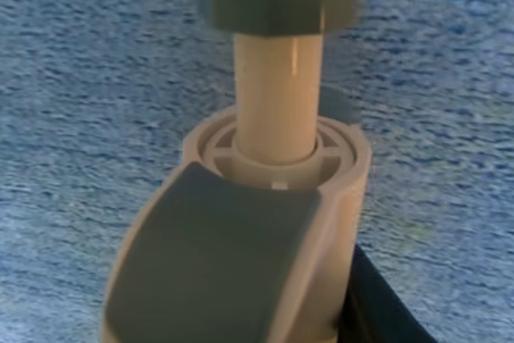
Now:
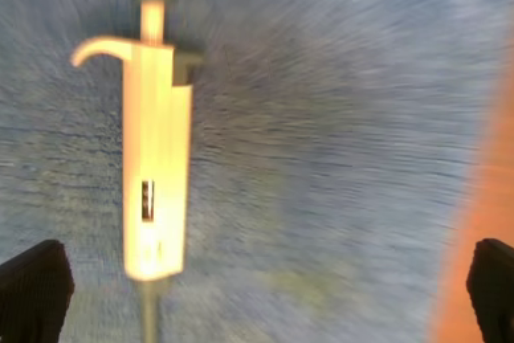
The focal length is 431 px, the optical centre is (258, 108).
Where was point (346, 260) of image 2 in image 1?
out of view
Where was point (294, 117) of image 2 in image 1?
[479, 137]
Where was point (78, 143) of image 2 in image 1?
[109, 167]
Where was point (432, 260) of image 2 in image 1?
out of view
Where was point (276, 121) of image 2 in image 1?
[440, 143]
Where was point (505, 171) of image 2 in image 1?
out of view
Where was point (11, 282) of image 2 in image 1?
on the gripper
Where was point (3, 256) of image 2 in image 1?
[42, 294]
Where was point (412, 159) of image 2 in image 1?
out of view
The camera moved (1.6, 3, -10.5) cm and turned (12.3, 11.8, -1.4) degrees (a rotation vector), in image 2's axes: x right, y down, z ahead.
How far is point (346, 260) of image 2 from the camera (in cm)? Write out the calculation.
Match in image 1: out of view, so can't triangulate
Depth ≈ 24.3 cm
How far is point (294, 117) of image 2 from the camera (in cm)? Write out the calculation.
Match in image 1: (479, 137)
Lens distortion: small
Without the rotation = (479, 137) rotated by (-12.3, -11.8, 1.4) degrees = (380, 231)
Disparity in y = 231 - 117 = 114 px
Pixels from centre = 231 - 108 = 123 px
Depth = (focal length × move down - pixels from centre × move ahead) / disparity = (431 × 3 - 123 × (-10.5)) / 114 = (1293 - (-1291.5)) / 114 = 2584.5 / 114 = 22.7 cm
